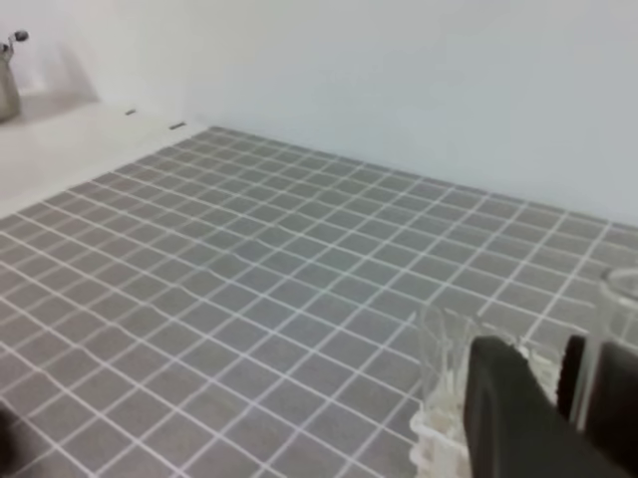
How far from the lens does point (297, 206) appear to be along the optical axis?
773 mm

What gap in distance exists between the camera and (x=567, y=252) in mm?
644

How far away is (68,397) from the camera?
49.8cm

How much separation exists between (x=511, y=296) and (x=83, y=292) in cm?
43.0

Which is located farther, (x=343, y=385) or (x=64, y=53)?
(x=64, y=53)

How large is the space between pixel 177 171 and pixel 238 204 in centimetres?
15.8

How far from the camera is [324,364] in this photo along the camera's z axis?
0.513m

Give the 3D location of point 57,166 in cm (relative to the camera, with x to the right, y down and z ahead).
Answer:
(-38.6, -13.8, 94.1)

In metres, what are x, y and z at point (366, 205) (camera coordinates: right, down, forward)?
(0.074, -0.064, 0.764)

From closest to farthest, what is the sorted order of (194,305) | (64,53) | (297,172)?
(194,305)
(297,172)
(64,53)

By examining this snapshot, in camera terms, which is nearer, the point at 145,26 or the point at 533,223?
the point at 533,223

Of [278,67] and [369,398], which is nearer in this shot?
[369,398]

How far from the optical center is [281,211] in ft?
2.508

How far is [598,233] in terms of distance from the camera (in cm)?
67.3

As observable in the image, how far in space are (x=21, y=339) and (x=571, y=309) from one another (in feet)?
1.668

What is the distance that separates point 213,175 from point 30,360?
0.410m

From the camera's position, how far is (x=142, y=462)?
1.433 ft

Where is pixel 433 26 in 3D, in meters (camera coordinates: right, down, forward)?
(0.149, -0.274, 0.728)

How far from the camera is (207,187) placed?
839mm

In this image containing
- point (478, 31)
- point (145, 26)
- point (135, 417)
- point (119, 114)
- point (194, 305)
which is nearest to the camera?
point (135, 417)

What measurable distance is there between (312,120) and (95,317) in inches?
18.54

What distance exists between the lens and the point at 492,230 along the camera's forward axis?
69.3 centimetres

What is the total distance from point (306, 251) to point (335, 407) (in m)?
0.241
